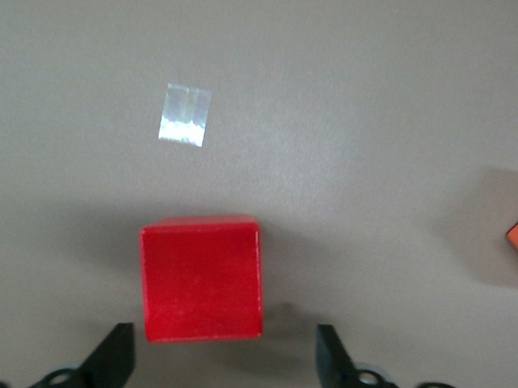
Query: To get my fingers lined up with the red block near (201,261), which way and how far do I move sideways? Measure in millimeters. Answer in JSON. Use signs: + is right.
Result: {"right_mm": -7}
Query: How far off is the red block near (201,261) from whoever took this picture? Measure in millimeters. Answer in JSON.
Result: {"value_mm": 130}
Query: Up or down relative to the camera picture to get the arm pointing at the red block near (201,261)? Answer in JSON.
Result: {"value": "up"}
